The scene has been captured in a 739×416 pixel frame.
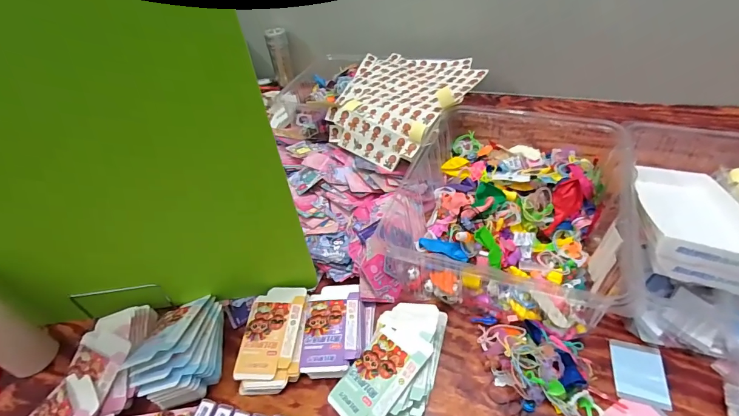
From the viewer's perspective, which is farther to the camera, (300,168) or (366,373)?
(300,168)

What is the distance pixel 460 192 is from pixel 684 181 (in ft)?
1.396

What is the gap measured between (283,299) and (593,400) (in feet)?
1.538

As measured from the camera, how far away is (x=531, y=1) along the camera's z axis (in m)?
1.780

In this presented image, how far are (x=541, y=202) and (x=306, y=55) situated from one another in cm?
100.4

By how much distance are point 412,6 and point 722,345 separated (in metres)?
1.926

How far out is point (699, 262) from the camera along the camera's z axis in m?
0.491

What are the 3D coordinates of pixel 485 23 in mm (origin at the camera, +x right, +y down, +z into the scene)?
(589, -938, 1943)

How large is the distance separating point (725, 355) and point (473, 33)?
6.102ft

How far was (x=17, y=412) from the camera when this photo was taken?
0.580 m

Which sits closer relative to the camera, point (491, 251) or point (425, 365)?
point (425, 365)

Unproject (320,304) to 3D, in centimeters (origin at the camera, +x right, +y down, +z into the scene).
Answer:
(-8.2, 15.9, 63.1)

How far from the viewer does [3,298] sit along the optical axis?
57.8cm

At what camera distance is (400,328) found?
57.0 cm

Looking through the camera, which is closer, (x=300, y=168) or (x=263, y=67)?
(x=300, y=168)

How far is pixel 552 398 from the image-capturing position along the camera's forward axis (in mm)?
500

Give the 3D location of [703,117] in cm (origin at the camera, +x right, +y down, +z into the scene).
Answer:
(86.5, -23.5, 98.8)

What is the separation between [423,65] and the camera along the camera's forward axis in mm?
1074

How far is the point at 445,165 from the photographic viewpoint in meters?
0.799

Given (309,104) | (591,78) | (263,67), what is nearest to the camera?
(309,104)

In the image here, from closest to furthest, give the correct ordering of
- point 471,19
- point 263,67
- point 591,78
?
point 263,67 → point 591,78 → point 471,19

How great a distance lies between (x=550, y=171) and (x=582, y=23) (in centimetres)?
131.1

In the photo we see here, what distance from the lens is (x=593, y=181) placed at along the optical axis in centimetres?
69.6
